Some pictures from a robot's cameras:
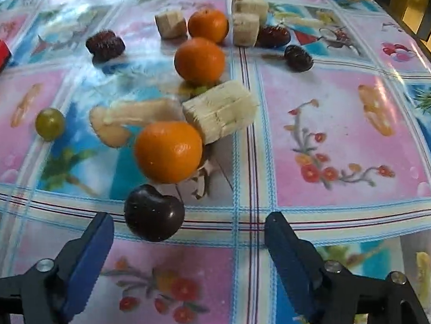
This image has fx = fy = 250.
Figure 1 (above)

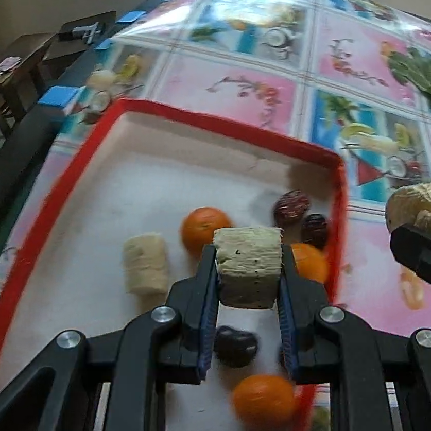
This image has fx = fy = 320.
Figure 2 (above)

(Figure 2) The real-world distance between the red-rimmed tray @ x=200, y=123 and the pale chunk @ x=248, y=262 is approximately 7 inches.
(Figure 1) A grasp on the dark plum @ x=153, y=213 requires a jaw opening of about 1 inch.
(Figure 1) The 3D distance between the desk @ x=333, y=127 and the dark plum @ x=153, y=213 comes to 5 inches.
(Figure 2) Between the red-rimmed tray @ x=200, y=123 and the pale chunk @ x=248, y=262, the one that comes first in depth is the pale chunk.
